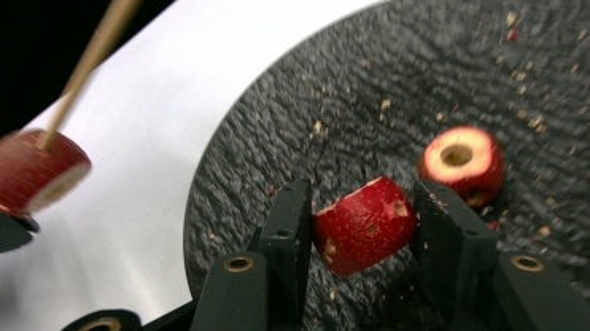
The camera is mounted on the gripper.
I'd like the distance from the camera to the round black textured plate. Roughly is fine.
~18 cm
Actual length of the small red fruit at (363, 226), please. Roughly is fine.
~3 cm
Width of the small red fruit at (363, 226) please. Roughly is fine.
~2 cm
